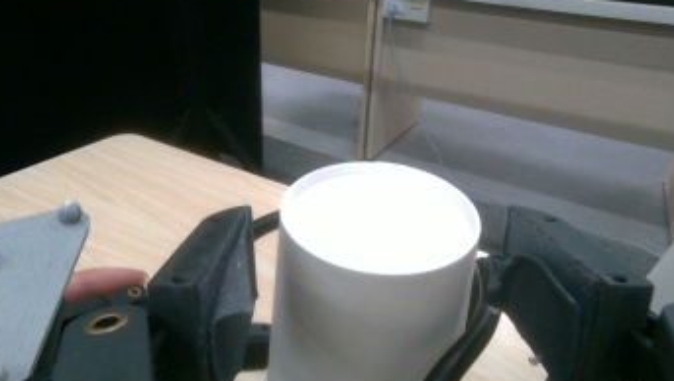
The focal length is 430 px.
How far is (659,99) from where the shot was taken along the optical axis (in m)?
1.265

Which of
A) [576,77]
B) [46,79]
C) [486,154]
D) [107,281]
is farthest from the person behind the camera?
[486,154]

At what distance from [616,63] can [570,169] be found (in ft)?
2.213

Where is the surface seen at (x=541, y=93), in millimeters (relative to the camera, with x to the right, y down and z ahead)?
(676, -321, 1417)

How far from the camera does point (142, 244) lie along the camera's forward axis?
329 mm

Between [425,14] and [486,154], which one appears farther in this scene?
[486,154]

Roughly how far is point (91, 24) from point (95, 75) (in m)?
0.122

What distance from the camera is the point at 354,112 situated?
2259 mm

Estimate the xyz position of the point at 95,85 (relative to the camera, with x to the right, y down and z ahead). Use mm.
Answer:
(-620, -270, 1106)

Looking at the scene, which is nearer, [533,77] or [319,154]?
[533,77]

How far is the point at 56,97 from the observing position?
1.047 meters

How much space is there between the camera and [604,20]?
1238 mm

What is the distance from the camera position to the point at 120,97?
1170 mm

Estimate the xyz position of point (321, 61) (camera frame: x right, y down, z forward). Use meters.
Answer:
(-0.064, -0.531, 1.787)

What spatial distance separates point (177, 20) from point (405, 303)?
1.241 m

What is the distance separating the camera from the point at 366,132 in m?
1.818

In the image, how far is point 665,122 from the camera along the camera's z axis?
128.7cm

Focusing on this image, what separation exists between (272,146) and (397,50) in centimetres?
66.6

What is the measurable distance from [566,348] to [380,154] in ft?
6.067

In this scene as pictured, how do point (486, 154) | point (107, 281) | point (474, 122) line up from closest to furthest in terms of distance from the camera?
1. point (107, 281)
2. point (486, 154)
3. point (474, 122)

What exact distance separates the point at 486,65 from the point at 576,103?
0.313 metres

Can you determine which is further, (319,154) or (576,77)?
(319,154)

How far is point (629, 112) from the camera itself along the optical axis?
1319 mm
